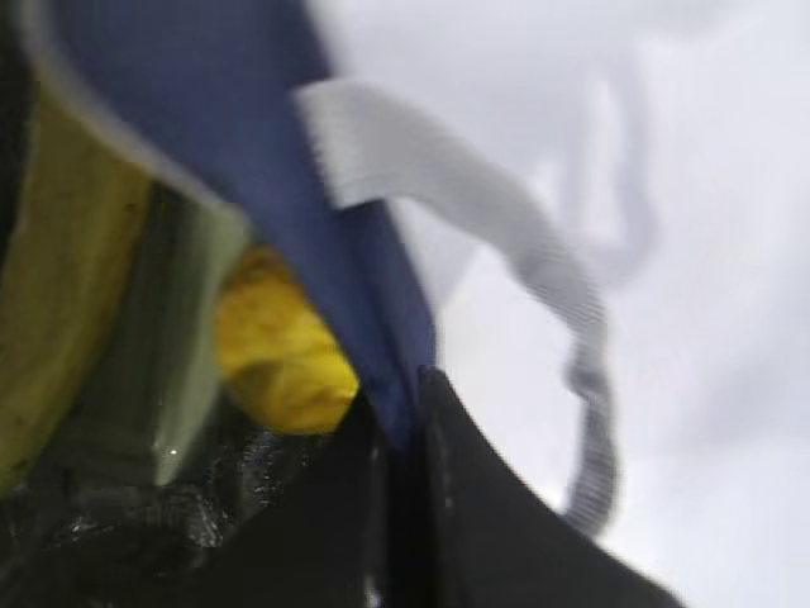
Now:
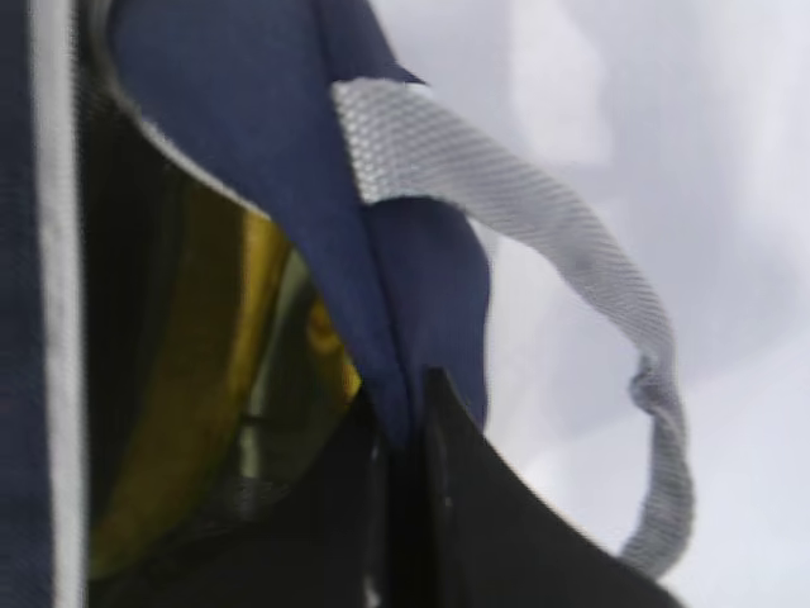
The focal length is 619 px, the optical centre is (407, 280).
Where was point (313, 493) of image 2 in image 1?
on the gripper
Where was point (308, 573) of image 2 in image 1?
on the gripper
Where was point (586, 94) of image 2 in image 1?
out of view
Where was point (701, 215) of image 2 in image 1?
out of view
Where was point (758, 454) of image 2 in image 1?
out of view
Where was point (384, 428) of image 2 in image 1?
on the gripper
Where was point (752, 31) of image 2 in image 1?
out of view
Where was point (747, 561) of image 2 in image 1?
out of view
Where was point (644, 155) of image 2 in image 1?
out of view
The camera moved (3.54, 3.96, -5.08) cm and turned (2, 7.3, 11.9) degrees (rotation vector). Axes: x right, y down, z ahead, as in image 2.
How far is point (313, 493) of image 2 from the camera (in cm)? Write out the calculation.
Same point in image 1: it moves with the camera, so can't triangulate
Depth ≈ 7.7 cm
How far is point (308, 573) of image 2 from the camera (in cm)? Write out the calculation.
Same point in image 1: it moves with the camera, so can't triangulate
Depth ≈ 6.0 cm
